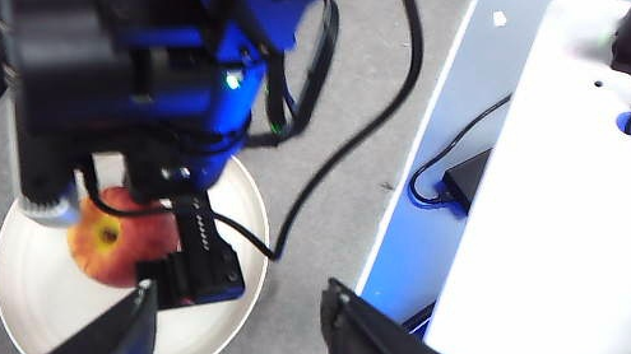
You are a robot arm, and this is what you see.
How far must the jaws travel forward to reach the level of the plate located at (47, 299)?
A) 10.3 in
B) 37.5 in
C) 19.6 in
A) 10.3 in
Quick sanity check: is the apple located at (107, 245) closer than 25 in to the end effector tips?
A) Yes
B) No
A) Yes
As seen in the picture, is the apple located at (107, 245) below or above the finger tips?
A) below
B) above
B) above
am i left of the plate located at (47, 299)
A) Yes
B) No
B) No
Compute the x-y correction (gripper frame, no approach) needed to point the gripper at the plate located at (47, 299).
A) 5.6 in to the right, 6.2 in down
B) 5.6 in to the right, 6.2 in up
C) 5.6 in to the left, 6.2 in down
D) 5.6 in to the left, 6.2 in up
C) 5.6 in to the left, 6.2 in down
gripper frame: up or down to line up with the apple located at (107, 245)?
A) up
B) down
B) down
